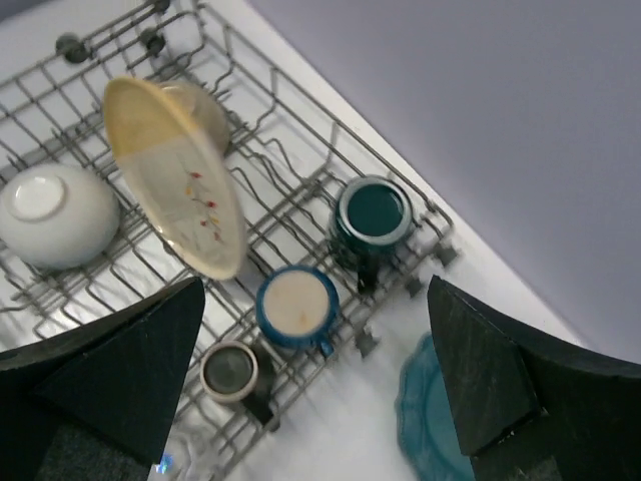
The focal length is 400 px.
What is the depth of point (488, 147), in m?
0.400
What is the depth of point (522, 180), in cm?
39.1
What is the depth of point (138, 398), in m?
0.101
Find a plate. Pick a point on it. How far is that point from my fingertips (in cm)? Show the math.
Where the fingertips would meet: at (314, 287), depth ≈ 14.9 cm
Plate: at (167, 159), depth ≈ 35.8 cm
Forward = object depth - fingertip depth = 35.8 - 14.9 = 20.9 cm
Right of the fingertips ≈ -14.1 cm
Down from the fingertips ≈ -9.0 cm
Distance = √(forward² + right² + down²) = √(20.9² + (-14.1)² + (-9.0)²) = 26.8 cm
